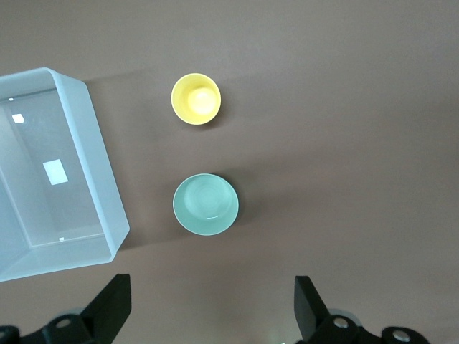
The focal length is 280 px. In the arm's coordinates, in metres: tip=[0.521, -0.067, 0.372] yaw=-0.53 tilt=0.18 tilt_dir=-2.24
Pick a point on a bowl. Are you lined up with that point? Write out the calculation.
Bowl: pixel (206, 202)
Going straight down, the gripper lands at: (230, 156)
Gap right in the image ≈ -0.050 m
Gap up in the image ≈ -0.092 m
Image right, in the arm's axes = (cos(yaw), sin(yaw)) = (cos(-0.53), sin(-0.53)) = (0.863, -0.506)
Image up, in the arm's axes = (-sin(yaw), cos(yaw)) = (0.506, 0.863)
Move = gap right · image right + gap up · image up = -0.050 · (0.863, -0.506) + (-0.092) · (0.506, 0.863) = (-0.090, -0.054) m
New position = tip + move = (0.521, -0.067) + (-0.090, -0.054) = (0.431, -0.121) m
Distance to move = √((-0.090)² + (-0.054)²) = 0.105 m
Lined up (within 0.02 m)? 0.105 ≥ 0.02, so no
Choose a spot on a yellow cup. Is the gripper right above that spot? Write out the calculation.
Yellow cup: pixel (195, 98)
Going straight down, the gripper lands at: (230, 156)
Gap right in the image ≈ -0.061 m
Gap up in the image ≈ 0.108 m
Image right, in the arm's axes = (cos(yaw), sin(yaw)) = (cos(-0.53), sin(-0.53)) = (0.863, -0.506)
Image up, in the arm's axes = (-sin(yaw), cos(yaw)) = (0.506, 0.863)
Move = gap right · image right + gap up · image up = -0.061 · (0.863, -0.506) + 0.108 · (0.506, 0.863) = (0.002, 0.124) m
New position = tip + move = (0.521, -0.067) + (0.002, 0.124) = (0.523, 0.057) m
Distance to move = √(0.002² + 0.124²) = 0.124 m
Lined up (within 0.02 m)? 0.124 ≥ 0.02, so no
